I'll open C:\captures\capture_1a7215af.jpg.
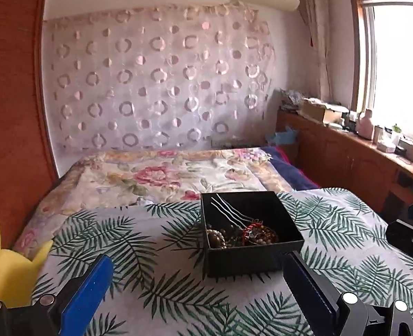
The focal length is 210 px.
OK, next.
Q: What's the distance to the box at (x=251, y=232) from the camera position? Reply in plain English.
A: As far as I can tell, the box at (x=251, y=232) is 29.2 cm from the camera.
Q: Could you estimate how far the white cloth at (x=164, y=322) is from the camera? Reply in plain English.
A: Measured from the camera, the white cloth at (x=164, y=322) is 18.7 cm away.
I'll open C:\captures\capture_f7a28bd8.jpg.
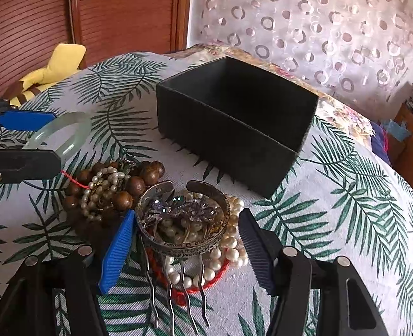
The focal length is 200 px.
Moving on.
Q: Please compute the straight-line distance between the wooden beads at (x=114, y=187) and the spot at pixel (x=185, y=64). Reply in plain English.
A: The spot at pixel (x=185, y=64) lies at a distance from the wooden beads at (x=114, y=187) of about 29.3 cm.
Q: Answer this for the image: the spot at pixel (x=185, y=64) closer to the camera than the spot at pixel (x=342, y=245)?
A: no
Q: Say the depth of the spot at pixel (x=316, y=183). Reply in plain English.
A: Relative to the camera, the spot at pixel (x=316, y=183) sits at a depth of 18.0 cm.
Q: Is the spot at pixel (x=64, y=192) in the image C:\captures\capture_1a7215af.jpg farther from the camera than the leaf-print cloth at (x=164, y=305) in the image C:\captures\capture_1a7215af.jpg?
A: yes
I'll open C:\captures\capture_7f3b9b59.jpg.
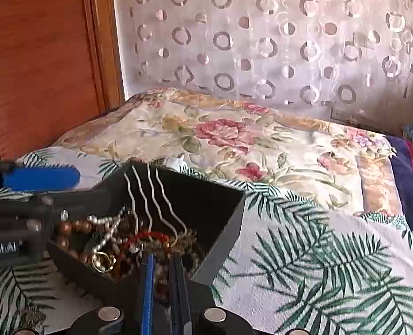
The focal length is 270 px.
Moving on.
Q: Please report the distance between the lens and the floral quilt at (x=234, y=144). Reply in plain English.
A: From the lens, the floral quilt at (x=234, y=144) is about 102.1 cm away.
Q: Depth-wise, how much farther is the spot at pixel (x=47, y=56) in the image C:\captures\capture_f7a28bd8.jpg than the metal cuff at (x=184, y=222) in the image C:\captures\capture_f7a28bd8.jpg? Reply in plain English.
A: The depth offset of the spot at pixel (x=47, y=56) in the image C:\captures\capture_f7a28bd8.jpg relative to the metal cuff at (x=184, y=222) in the image C:\captures\capture_f7a28bd8.jpg is 39.1 cm.
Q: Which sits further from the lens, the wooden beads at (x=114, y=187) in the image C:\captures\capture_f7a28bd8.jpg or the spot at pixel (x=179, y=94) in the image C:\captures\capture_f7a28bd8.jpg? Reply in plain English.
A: Between the spot at pixel (x=179, y=94) in the image C:\captures\capture_f7a28bd8.jpg and the wooden beads at (x=114, y=187) in the image C:\captures\capture_f7a28bd8.jpg, the one lying at greater depth is the spot at pixel (x=179, y=94) in the image C:\captures\capture_f7a28bd8.jpg.
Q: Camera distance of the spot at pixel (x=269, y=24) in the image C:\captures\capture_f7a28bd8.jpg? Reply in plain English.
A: Seen from the camera, the spot at pixel (x=269, y=24) in the image C:\captures\capture_f7a28bd8.jpg lies at a depth of 146.3 cm.
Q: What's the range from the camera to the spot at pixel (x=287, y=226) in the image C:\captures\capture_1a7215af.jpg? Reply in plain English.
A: The range from the camera to the spot at pixel (x=287, y=226) in the image C:\captures\capture_1a7215af.jpg is 28.7 cm.
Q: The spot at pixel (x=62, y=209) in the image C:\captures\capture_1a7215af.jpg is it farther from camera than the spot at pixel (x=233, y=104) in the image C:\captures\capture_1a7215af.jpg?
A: no
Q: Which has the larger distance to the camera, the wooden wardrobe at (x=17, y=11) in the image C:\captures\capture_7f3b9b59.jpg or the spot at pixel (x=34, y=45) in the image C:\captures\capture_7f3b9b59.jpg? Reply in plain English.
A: Comparing how far the wooden wardrobe at (x=17, y=11) in the image C:\captures\capture_7f3b9b59.jpg and the spot at pixel (x=34, y=45) in the image C:\captures\capture_7f3b9b59.jpg are from the camera, the farther is the spot at pixel (x=34, y=45) in the image C:\captures\capture_7f3b9b59.jpg.
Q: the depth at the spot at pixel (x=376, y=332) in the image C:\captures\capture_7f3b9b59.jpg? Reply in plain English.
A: In camera coordinates, the spot at pixel (x=376, y=332) in the image C:\captures\capture_7f3b9b59.jpg has a depth of 16.6 cm.
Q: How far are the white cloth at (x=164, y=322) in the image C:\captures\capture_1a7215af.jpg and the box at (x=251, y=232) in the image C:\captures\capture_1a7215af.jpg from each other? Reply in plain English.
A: Measured point to point, the white cloth at (x=164, y=322) in the image C:\captures\capture_1a7215af.jpg and the box at (x=251, y=232) in the image C:\captures\capture_1a7215af.jpg are 17.2 cm apart.
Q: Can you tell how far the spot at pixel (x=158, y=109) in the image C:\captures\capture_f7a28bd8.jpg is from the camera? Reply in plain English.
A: In camera coordinates, the spot at pixel (x=158, y=109) in the image C:\captures\capture_f7a28bd8.jpg has a depth of 17.5 cm.
